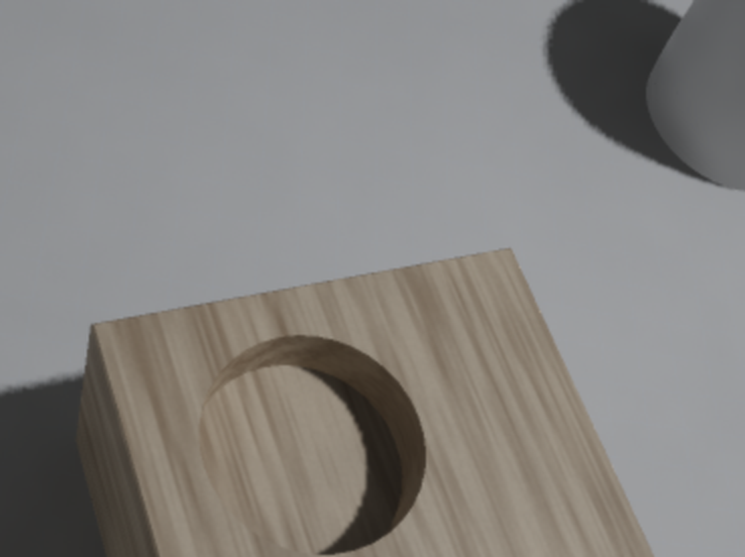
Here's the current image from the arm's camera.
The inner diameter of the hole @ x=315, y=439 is 4 cm.
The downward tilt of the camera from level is 54°.
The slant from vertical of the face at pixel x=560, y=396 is 90°.
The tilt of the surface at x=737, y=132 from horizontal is 85°.
